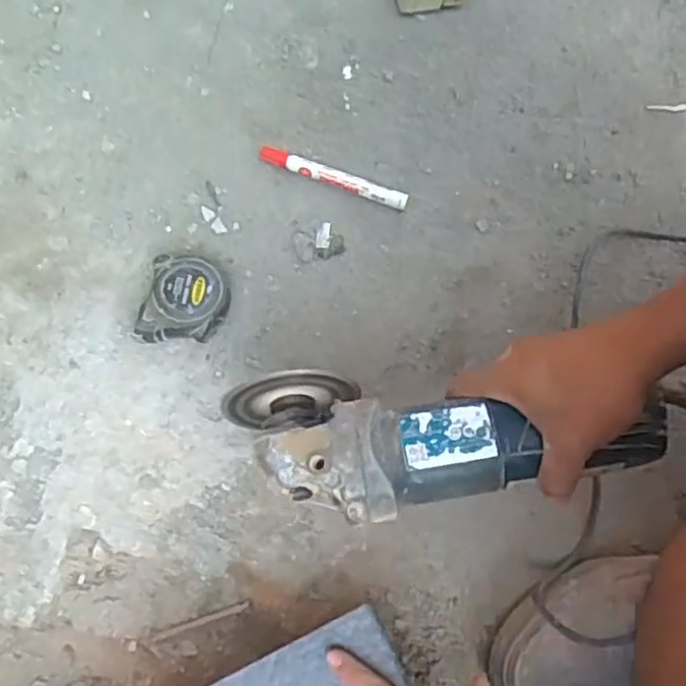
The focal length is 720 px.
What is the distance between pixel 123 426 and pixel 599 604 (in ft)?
1.371

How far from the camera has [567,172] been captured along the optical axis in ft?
2.322

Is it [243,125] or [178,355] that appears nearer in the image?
[178,355]

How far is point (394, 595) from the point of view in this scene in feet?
1.998

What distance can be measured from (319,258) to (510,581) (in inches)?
13.15

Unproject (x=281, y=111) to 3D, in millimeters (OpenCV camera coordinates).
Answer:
(-61, -229, 713)

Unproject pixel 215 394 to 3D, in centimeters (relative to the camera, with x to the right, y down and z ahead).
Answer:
(-11.3, 4.5, 63.8)

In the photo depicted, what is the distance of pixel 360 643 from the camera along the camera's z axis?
0.515m

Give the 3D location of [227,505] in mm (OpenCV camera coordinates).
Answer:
(-100, 141, 627)

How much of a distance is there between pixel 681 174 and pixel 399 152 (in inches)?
10.85

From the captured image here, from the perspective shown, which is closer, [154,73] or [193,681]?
[193,681]

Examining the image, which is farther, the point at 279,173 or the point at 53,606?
the point at 279,173

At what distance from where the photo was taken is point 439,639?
23.62 inches

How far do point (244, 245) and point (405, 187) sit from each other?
164 millimetres

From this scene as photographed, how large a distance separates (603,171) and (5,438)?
1.987 ft

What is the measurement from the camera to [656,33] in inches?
28.71

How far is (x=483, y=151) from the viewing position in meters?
0.713

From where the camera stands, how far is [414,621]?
60.4 cm

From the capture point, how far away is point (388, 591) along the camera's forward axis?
0.610 m

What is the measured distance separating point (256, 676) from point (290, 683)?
0.080ft

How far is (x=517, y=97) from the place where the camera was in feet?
2.359
